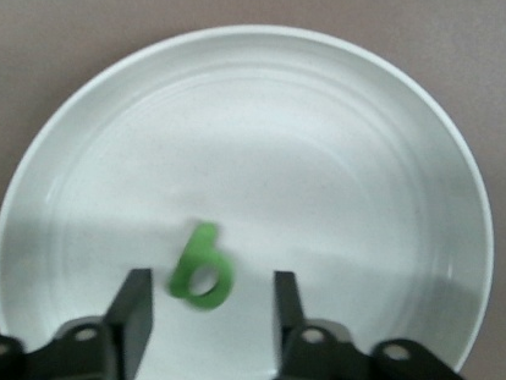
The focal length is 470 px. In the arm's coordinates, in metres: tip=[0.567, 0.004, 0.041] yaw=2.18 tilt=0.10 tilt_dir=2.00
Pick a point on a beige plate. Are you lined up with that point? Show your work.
Beige plate: at (367, 152)
Spot straight below the gripper: (211, 258)
Gap right in the picture ≈ 0.066 m
Gap up in the picture ≈ 0.043 m
Picture right, in the arm's axes = (cos(yaw), sin(yaw)) = (cos(2.18), sin(2.18)) = (-0.572, 0.820)
Picture up, in the arm's axes = (-sin(yaw), cos(yaw)) = (-0.820, -0.572)
Move = gap right · picture right + gap up · picture up = 0.066 · (-0.572, 0.820) + 0.043 · (-0.820, -0.572) = (-0.073, 0.030) m
Goal = tip + move = (0.567, 0.004) + (-0.073, 0.030) = (0.494, 0.034) m
Distance to move = √((-0.073)² + 0.030²) = 0.079 m
Lined up (within 0.02 m)? 0.079 ≥ 0.02, so no
